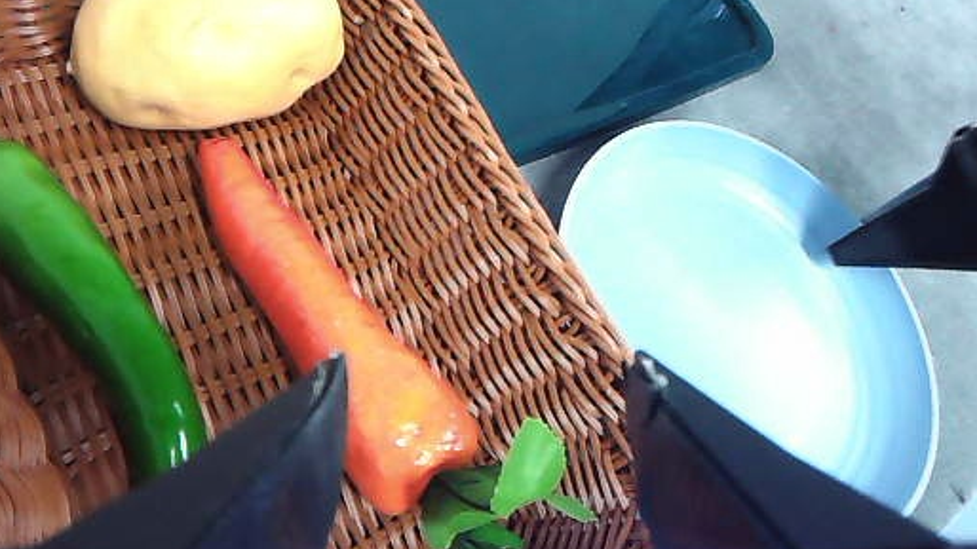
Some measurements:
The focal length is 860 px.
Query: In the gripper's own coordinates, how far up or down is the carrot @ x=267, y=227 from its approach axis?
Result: 0.035 metres down.
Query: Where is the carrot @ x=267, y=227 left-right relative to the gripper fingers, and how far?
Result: 0.075 metres to the left.
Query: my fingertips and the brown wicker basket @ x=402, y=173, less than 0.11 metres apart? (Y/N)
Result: N.
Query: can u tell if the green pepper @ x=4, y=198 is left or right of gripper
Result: Left.
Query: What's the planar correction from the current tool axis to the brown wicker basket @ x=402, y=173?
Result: 0.034 metres to the left and 0.032 metres down.
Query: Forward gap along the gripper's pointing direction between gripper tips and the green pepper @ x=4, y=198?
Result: Approx. 0.133 metres.
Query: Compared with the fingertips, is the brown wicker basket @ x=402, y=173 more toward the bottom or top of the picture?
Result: Top.
